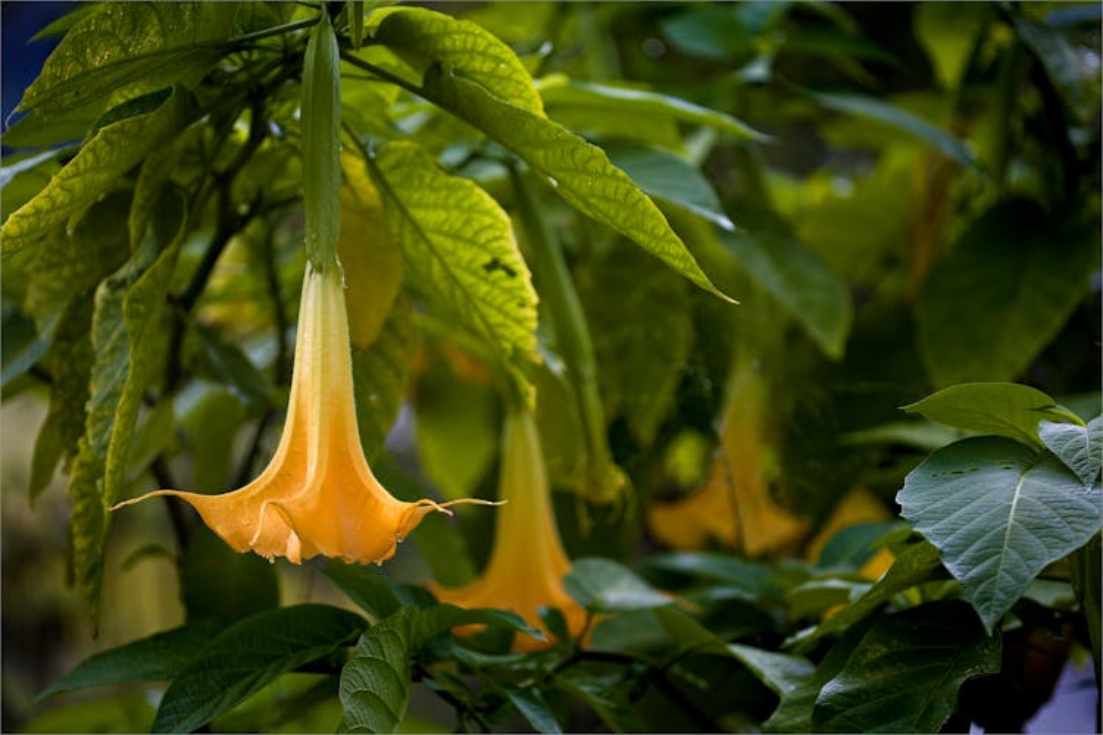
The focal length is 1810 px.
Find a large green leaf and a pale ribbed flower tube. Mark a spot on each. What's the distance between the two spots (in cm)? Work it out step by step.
Large green leaf: pixel (568, 168), depth: about 88.2 cm
Pale ribbed flower tube: pixel (315, 457), depth: about 84.4 cm
Offset in the image plane: about 18.3 cm
Depth offset = 88.2 - 84.4 = 3.8 cm
Distance = sqrt(offset in the image plane^2 + depth offset^2) = sqrt(18.3^2 + 3.8^2) = 18.7 cm
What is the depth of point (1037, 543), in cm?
81.1
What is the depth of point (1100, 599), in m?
0.917
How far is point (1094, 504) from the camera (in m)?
0.828
